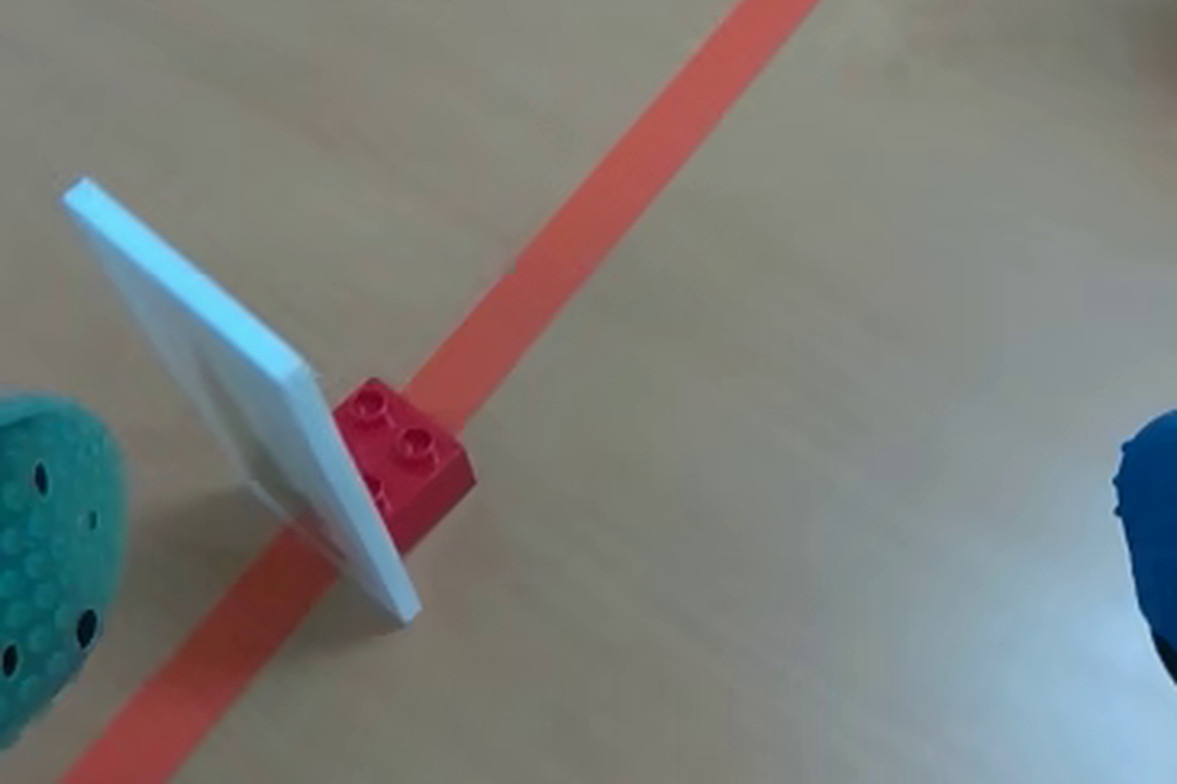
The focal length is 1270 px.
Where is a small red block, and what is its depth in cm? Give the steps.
Position in the image: (411, 459)
Edge pixels: (371, 381), (439, 516)
Apparent size = sqrt((439 - 371)^2 + (516 - 381)^2) = 151 px
Physical size: about 3.8 cm
Distance from the camera = focal length * physical size / apparent size = 1270 * 3.8 / 151 = 32.0 cm
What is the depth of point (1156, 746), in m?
0.29
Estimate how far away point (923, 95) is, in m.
0.38
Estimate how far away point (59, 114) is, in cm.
37.5
